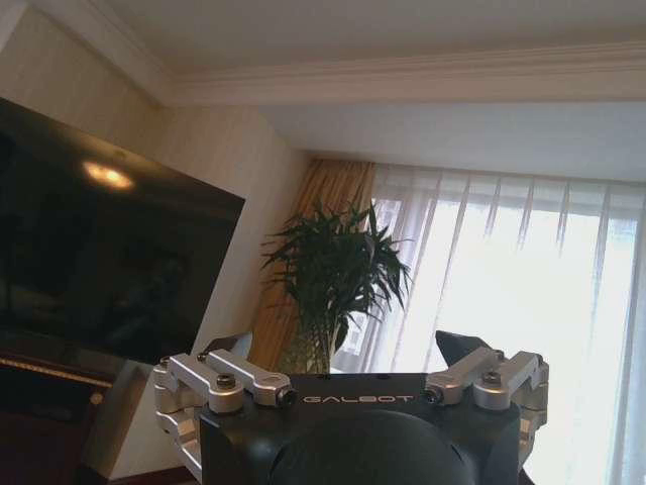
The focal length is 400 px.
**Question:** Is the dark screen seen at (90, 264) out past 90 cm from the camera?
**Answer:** yep

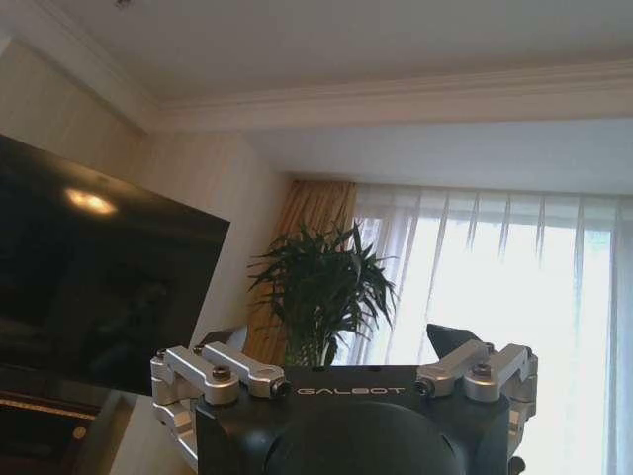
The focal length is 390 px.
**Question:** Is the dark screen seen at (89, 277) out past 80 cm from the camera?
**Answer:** yep

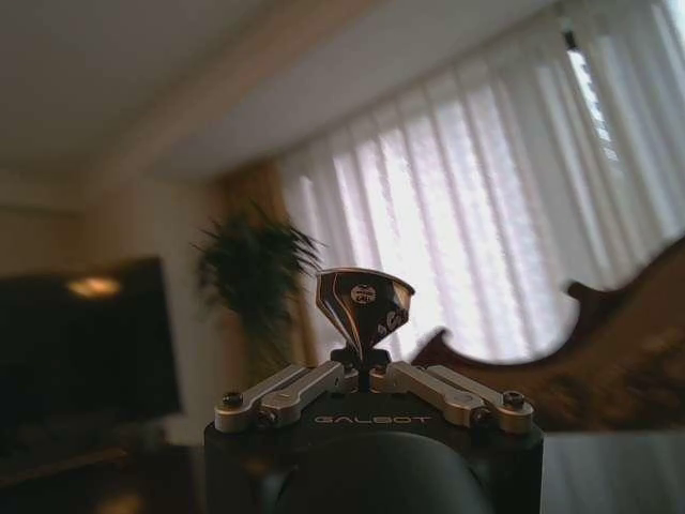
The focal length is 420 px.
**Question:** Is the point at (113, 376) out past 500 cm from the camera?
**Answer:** nope

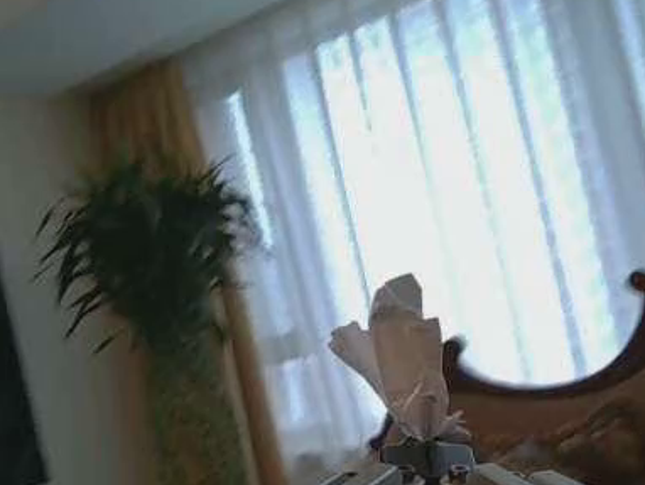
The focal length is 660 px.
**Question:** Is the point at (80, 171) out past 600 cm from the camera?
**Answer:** nope

